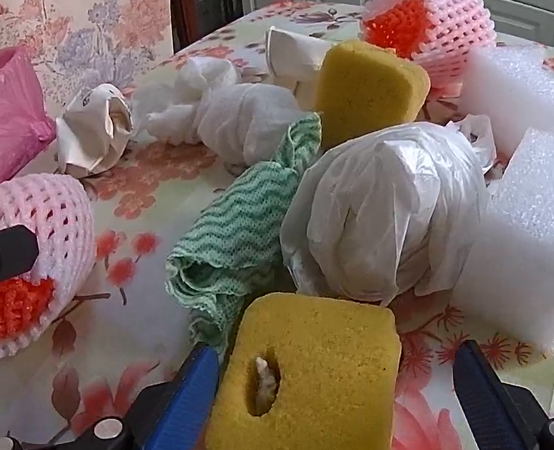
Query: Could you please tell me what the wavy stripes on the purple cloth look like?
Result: The wavy-striped cloth is green, not purple.
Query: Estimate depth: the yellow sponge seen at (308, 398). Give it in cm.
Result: 10.7 centimetres
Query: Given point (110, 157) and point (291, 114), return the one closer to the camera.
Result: point (291, 114)
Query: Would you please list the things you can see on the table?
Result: There are yellow sponge-like blocks, a wavy-patterned cloth, white plastic bags, white foam blocks, foam netting with something red inside, crumpled white items and a pink bag.
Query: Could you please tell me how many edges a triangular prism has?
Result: Nine edges.
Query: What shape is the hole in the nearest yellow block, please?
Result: Roughly oval.
